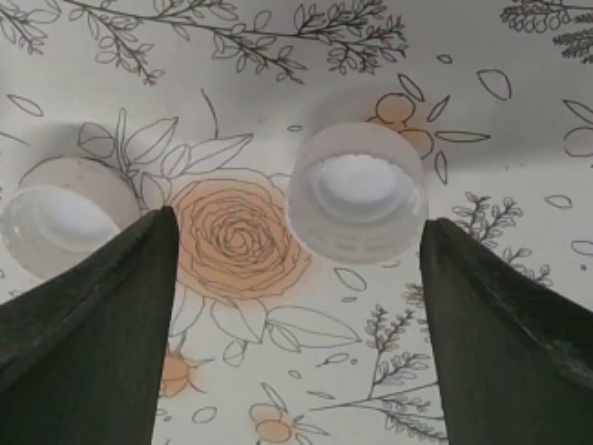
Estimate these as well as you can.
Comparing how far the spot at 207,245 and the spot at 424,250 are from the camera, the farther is the spot at 207,245.
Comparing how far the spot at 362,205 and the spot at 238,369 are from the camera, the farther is the spot at 238,369.
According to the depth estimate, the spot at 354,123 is 15.7 cm from the camera.
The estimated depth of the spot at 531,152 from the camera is 15.6 cm.
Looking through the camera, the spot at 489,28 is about 14.1 cm away.
